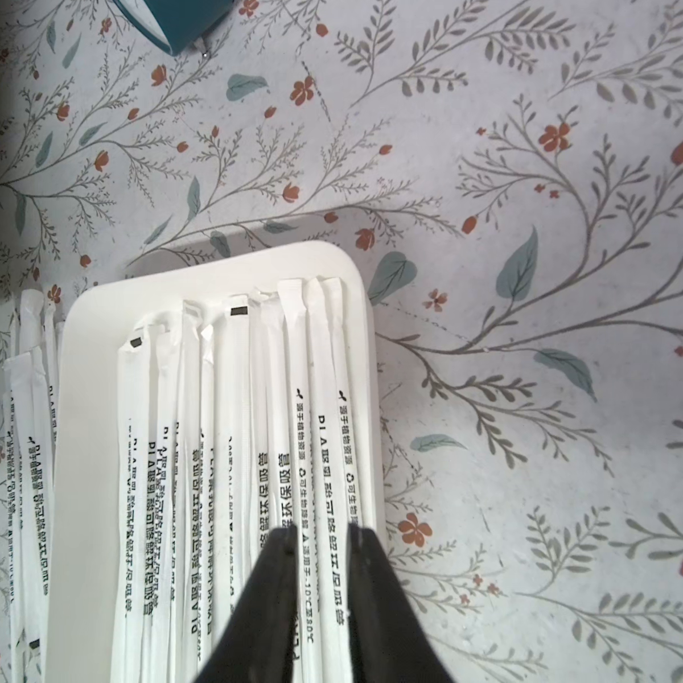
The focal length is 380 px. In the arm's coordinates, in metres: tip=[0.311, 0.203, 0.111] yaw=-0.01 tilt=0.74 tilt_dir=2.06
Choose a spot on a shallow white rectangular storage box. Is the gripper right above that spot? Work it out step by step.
Shallow white rectangular storage box: at (110, 307)
Spot straight below the gripper: (404, 482)
Error right in the image ≈ -0.168 m
Error up in the image ≈ 0.089 m
Image right, in the arm's axes = (cos(yaw), sin(yaw)) = (cos(-0.01), sin(-0.01)) = (1.000, -0.010)
Image up, in the arm's axes = (-sin(yaw), cos(yaw)) = (0.010, 1.000)
Move = error right * image right + error up * image up = -0.168 * (1.000, -0.010) + 0.089 * (0.010, 1.000) = (-0.167, 0.091) m
Target = tip + move = (0.311, 0.203) + (-0.167, 0.091) = (0.144, 0.294) m
Distance to move = sqrt((-0.167)^2 + 0.091^2) = 0.190 m
Lined up (within 0.02 m)? 0.190 >= 0.02, so no
